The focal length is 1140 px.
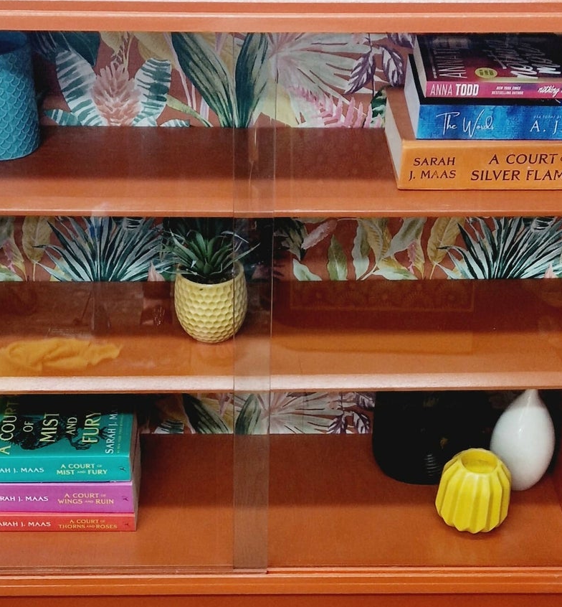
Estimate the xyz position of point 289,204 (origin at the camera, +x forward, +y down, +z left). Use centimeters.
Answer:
(152, -13, -1)

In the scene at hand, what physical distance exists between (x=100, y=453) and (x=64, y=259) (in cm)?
31

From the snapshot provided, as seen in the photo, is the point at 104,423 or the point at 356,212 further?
the point at 104,423

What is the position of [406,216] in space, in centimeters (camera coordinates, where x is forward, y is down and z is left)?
(155, -12, -17)

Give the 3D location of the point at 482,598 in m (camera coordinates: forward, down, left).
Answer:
(1.84, 0.48, -0.33)

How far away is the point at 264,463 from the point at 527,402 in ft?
1.41

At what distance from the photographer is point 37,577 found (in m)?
1.77

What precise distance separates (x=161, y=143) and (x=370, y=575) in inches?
29.3

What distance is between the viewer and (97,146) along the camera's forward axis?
1.61m

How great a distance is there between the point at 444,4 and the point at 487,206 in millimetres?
286

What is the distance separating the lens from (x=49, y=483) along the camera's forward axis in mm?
1794

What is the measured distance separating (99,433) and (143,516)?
0.17 metres

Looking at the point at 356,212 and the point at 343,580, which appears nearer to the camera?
the point at 356,212

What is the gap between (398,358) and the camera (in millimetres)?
1712

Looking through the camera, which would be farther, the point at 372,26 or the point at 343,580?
the point at 343,580

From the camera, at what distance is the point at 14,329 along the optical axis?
1689mm

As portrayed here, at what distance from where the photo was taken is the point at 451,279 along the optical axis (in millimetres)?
1878

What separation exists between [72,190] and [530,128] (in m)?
0.61

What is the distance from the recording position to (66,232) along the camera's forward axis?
1704 millimetres

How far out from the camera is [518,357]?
1719mm

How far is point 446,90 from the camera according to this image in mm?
1491
